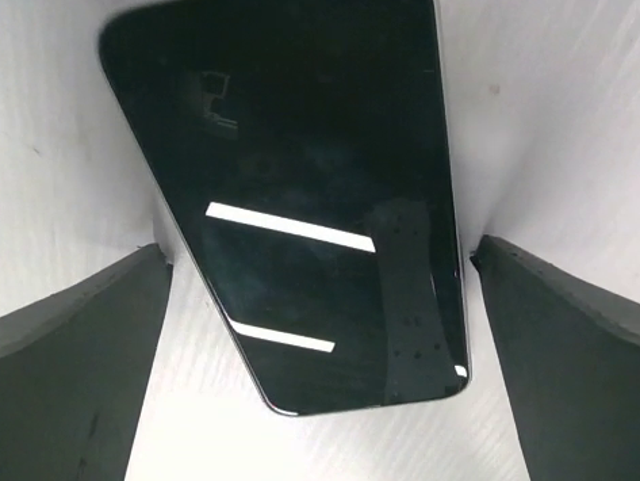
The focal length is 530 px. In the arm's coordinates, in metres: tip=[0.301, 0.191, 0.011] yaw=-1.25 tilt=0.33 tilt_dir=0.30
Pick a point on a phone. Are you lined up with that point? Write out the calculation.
Phone: pixel (286, 126)
Going straight down, the gripper lands at: (322, 249)
Gap right in the picture ≈ -0.009 m
Gap up in the picture ≈ 0.040 m
Picture right, in the arm's axes = (cos(yaw), sin(yaw)) = (cos(-1.25), sin(-1.25)) = (0.315, -0.949)
Picture up, in the arm's axes = (-sin(yaw), cos(yaw)) = (0.949, 0.315)
Move = gap right * picture right + gap up * picture up = -0.009 * (0.315, -0.949) + 0.040 * (0.949, 0.315) = (0.035, 0.021) m
Target = tip + move = (0.301, 0.191) + (0.035, 0.021) = (0.336, 0.212) m
Length of the move = sqrt(0.035^2 + 0.021^2) = 0.041 m
Lined up (within 0.02 m)? 0.041 >= 0.02, so no
